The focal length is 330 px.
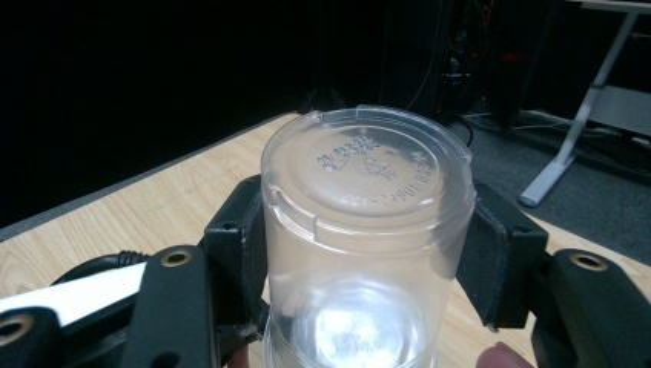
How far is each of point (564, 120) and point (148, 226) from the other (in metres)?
2.106

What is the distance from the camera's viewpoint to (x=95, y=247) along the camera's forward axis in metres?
0.395

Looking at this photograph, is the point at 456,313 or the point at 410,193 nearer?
the point at 410,193

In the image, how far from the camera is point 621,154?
1575 millimetres

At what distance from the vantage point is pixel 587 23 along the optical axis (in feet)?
5.089

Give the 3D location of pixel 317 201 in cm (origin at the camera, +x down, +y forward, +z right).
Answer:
(0.4, 7.4, -0.2)

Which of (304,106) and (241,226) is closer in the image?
(241,226)

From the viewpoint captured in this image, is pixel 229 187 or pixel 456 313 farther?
pixel 229 187

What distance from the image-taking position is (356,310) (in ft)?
0.271

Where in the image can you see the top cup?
(366,163)

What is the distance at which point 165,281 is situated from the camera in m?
0.063

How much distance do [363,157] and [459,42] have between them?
76.28 inches

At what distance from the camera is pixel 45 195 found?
2.824 feet

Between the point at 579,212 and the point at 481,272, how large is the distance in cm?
155.8

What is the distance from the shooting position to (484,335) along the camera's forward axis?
0.989 ft

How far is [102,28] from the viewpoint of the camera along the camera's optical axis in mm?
819

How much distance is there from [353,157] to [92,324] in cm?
7.6

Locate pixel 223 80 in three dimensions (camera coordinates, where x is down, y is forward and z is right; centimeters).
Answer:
(-35.3, 113.9, -34.7)
